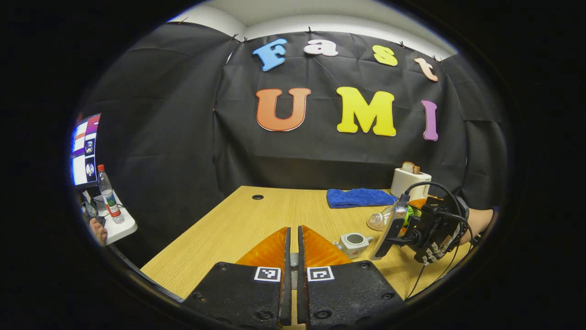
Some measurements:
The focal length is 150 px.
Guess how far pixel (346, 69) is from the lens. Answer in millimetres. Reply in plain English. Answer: Pixel (346, 69) appears at a camera distance of 642 mm.
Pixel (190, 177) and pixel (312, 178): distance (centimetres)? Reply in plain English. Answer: The distance separating pixel (190, 177) and pixel (312, 178) is roughly 65.7 cm.
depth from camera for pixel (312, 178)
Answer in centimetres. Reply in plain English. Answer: The camera is separated from pixel (312, 178) by 76.2 cm.
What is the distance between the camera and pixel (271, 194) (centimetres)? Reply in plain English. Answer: From where the picture was taken, pixel (271, 194) is about 68.3 cm away.
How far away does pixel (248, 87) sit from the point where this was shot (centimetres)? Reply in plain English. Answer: The distance from the camera to pixel (248, 87) is 74.8 cm.
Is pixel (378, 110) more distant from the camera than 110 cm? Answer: No
